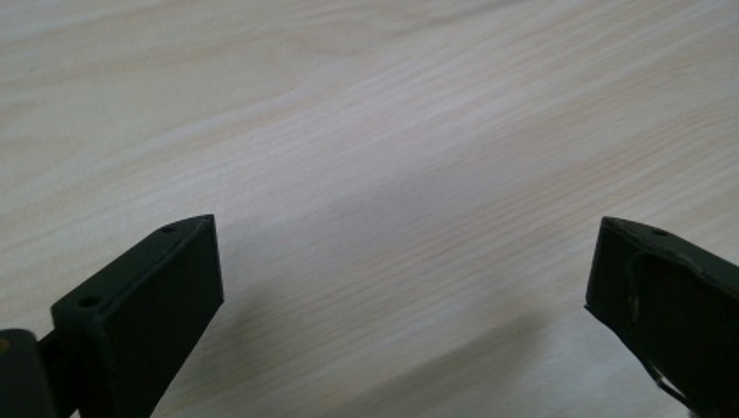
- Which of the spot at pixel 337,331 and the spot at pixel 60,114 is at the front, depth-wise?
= spot at pixel 337,331
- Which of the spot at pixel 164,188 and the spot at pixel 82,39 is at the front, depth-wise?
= spot at pixel 164,188
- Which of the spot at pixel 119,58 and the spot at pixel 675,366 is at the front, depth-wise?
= spot at pixel 675,366
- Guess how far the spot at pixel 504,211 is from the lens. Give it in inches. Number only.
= 4.8
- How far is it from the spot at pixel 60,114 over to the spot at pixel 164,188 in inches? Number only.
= 2.0
